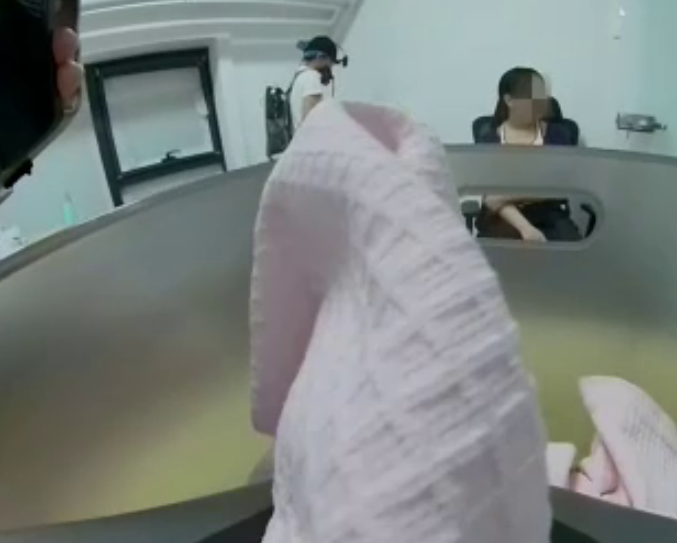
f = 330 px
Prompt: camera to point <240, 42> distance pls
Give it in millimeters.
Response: Approximately 2395 millimeters.

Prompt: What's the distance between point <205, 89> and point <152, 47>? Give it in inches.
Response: Approximately 20.8 inches.

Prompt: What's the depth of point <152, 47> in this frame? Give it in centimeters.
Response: Approximately 217.7 centimeters.

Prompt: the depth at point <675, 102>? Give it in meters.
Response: Approximately 0.899 meters.

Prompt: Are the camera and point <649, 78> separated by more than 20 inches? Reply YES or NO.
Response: YES.

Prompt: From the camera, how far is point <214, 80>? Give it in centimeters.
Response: Approximately 250.4 centimeters.

